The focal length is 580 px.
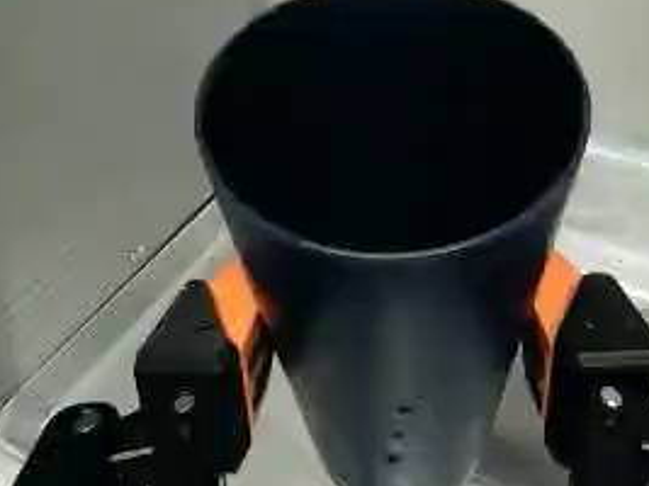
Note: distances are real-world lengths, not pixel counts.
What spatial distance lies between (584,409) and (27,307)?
0.35m

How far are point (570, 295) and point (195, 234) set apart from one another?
15.86 inches

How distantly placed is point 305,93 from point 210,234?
0.38 metres

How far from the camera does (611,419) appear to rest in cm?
11.9

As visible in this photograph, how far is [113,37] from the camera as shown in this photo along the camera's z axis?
1.160 ft

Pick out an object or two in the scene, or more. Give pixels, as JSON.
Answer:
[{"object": "dark cup", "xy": [407, 380]}]

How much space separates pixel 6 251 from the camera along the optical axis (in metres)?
0.35

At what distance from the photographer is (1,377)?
390 mm

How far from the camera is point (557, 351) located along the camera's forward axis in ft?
0.44

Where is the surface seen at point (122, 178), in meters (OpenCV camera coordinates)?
(-0.137, -0.046, 0.412)

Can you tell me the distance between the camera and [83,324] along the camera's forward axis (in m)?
0.44

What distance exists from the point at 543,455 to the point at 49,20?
48.1cm

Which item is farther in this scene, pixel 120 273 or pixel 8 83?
pixel 120 273

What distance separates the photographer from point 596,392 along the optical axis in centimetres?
12.3

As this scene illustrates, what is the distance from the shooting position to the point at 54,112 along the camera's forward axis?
342mm

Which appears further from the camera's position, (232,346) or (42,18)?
(42,18)

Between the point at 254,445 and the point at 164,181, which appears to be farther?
the point at 164,181

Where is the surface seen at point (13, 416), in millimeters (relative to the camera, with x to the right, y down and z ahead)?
(-188, 103, 401)
